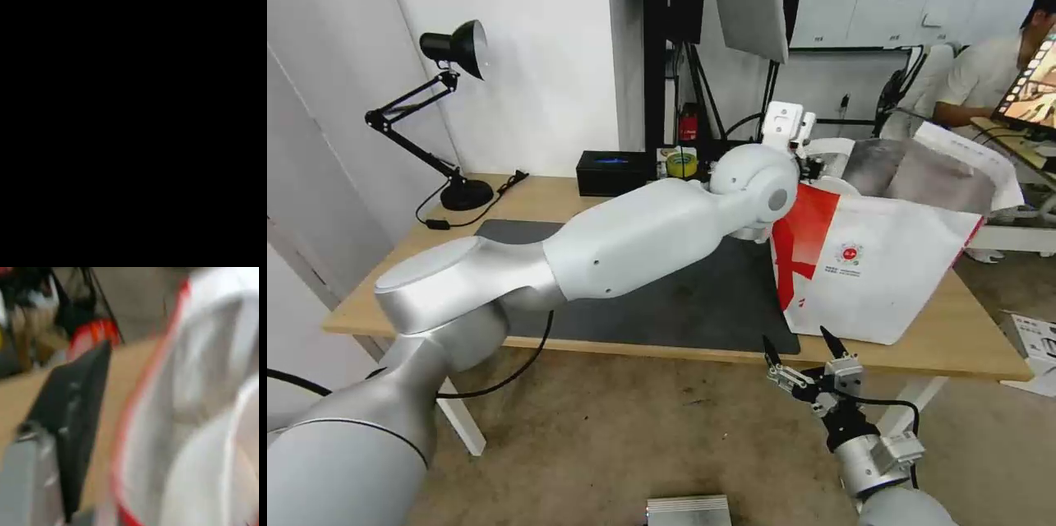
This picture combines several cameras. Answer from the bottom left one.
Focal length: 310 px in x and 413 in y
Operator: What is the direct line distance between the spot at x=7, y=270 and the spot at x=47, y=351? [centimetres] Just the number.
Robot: 83.6
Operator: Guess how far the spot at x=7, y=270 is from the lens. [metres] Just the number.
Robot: 2.224
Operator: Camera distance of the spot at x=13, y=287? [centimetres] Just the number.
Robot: 198.3
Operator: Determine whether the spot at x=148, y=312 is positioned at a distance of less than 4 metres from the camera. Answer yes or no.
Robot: yes
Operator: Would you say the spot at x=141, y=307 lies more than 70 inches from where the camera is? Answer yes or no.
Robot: yes
